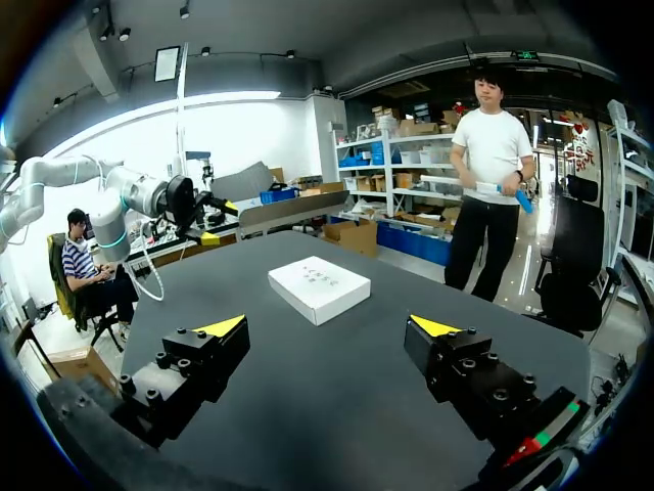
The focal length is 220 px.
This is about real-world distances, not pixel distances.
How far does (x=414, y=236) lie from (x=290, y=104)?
3235 mm

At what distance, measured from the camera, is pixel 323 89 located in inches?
127.73

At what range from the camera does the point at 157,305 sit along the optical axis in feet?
1.418

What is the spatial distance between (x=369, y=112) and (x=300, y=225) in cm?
271.0

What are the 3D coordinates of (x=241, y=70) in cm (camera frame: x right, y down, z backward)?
(-146.0, -292.0, -246.0)

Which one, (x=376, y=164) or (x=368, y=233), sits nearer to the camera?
(x=368, y=233)

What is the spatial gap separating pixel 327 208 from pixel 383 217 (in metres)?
0.916

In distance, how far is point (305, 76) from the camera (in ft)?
10.265

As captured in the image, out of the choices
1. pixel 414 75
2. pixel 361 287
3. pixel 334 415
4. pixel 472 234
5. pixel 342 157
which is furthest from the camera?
pixel 342 157

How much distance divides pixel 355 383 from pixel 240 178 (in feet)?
11.046

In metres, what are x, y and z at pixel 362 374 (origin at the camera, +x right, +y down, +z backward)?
(0.044, 0.174, -0.253)

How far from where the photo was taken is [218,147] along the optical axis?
2872 millimetres

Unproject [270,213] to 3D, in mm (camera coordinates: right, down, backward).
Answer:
(-573, -316, -2016)

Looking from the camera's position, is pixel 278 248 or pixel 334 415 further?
pixel 278 248

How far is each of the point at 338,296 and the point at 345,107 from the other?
15.114 ft

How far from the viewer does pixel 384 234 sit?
8.853 ft

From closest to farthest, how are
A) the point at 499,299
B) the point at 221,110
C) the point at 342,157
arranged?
1. the point at 499,299
2. the point at 221,110
3. the point at 342,157

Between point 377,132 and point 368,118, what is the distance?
43.99 inches

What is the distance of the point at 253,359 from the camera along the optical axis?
0.950 feet

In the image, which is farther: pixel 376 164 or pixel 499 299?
pixel 376 164

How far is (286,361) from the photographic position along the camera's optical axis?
0.286 metres

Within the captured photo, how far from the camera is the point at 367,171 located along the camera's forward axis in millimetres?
3507

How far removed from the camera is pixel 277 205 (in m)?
2.016
